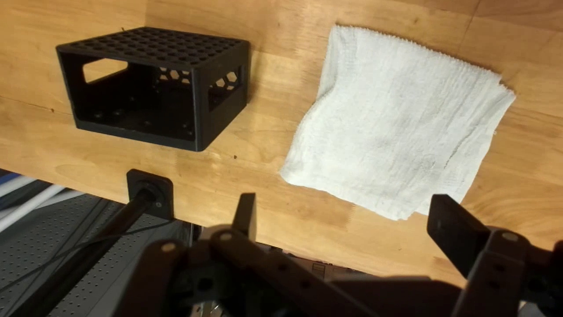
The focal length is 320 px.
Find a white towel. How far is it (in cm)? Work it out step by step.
Pixel: (392, 143)
Edges: (316, 100), (481, 160)
Apparent size = √((481 − 316)² + (160 − 100)²) = 176 px
True size ≈ 20.5 cm
Distance = focal length × true size ÷ apparent size = 320 × 20.5 ÷ 176 = 37.3 cm
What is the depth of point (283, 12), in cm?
35.0
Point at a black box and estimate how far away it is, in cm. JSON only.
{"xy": [167, 102], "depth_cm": 38.0}
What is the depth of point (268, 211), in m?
0.494
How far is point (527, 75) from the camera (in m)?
0.327
